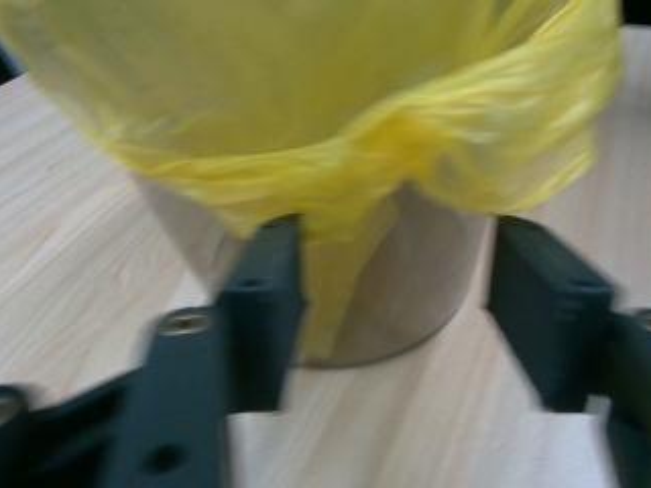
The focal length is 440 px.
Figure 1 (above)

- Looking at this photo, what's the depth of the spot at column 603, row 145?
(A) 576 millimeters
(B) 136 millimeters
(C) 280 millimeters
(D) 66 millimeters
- C
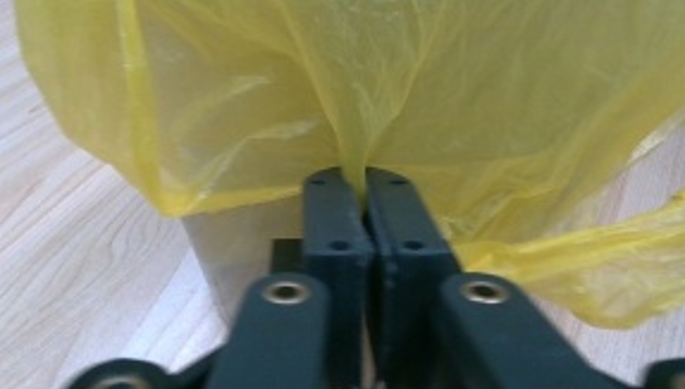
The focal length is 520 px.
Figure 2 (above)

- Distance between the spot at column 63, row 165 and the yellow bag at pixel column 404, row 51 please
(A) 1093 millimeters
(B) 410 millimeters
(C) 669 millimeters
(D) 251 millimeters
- D
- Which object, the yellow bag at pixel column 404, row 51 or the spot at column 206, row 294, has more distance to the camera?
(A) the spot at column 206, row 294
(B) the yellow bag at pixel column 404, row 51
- A
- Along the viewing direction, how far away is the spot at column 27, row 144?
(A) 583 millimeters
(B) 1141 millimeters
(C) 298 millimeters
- C
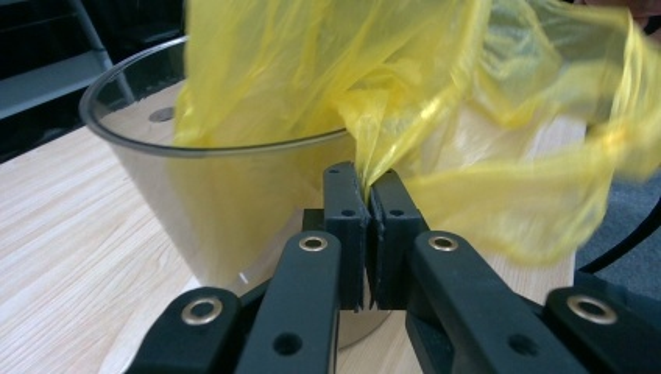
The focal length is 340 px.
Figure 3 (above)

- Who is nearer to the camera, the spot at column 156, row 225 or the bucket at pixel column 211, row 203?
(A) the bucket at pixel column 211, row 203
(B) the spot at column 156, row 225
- A
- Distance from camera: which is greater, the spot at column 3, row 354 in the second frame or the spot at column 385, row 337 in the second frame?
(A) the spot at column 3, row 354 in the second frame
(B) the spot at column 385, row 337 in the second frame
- A
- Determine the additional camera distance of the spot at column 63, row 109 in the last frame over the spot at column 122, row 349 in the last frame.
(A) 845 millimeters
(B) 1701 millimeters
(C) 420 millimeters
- B
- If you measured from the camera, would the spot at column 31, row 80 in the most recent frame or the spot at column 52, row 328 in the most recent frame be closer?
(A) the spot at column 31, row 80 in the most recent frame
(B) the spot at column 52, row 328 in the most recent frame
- B
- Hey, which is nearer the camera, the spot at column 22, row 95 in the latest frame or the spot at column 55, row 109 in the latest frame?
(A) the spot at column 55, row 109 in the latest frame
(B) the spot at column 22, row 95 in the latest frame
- B
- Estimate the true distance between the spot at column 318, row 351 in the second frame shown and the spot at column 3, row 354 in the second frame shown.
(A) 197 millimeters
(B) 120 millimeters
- A
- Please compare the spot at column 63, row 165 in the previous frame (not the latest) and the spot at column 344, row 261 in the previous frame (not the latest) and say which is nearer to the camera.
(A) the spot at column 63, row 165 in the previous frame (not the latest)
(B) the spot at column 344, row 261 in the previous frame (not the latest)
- B
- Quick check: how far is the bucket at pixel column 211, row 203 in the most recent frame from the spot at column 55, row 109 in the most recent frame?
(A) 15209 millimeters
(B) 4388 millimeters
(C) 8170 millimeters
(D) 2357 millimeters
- D
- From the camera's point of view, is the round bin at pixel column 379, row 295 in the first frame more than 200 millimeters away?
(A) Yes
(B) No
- B
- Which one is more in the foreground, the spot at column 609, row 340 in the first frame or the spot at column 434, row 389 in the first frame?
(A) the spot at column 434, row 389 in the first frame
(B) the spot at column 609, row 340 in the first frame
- B
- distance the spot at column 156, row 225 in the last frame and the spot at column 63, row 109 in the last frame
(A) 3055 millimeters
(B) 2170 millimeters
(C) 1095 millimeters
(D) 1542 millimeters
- B
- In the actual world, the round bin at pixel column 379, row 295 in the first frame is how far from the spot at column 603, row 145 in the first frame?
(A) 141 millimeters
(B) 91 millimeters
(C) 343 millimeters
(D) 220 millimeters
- D
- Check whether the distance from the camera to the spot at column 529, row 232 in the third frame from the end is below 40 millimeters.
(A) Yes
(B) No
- B
